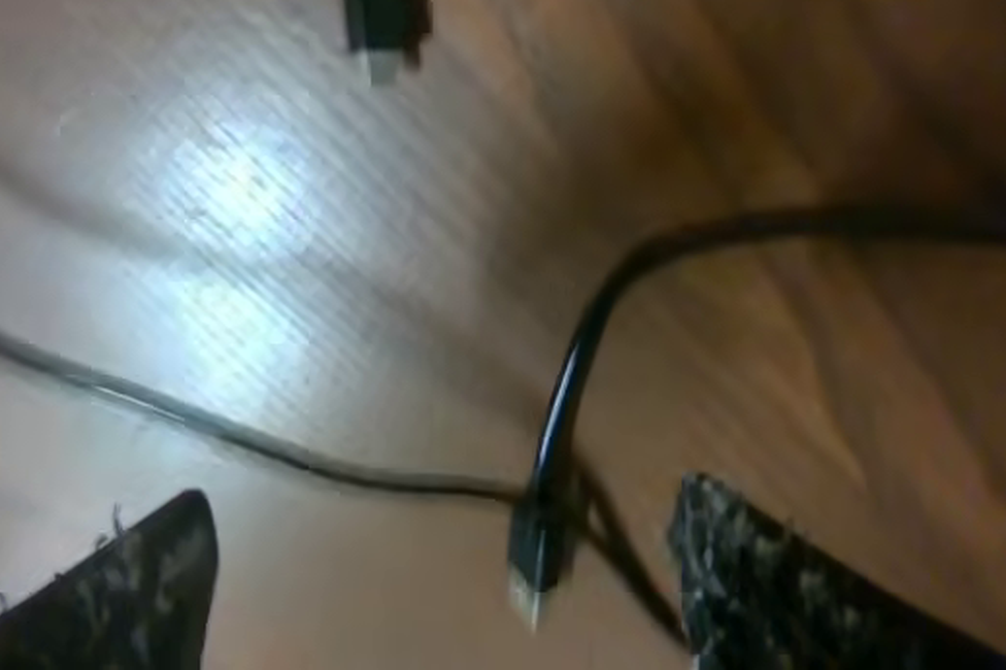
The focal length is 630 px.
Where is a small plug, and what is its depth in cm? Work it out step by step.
Location: (375, 20)
Endpoints: (348, 29), (429, 23)
Apparent size = √((429 − 348)² + (29 − 23)²) = 81 px
Real size ≈ 1.6 cm
Distance = focal length × real size ÷ apparent size = 630 × 1.6 ÷ 81 = 12.4 cm
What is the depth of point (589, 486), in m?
0.162
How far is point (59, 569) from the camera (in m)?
0.218
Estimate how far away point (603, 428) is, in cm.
15.4
